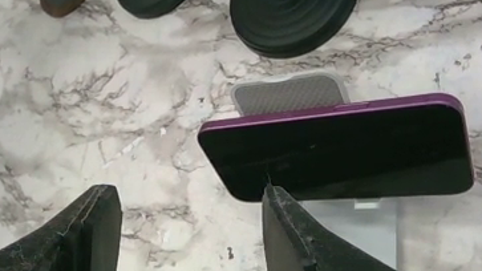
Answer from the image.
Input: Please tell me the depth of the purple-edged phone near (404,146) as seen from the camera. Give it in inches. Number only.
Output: 11
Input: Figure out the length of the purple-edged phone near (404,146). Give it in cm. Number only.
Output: 14
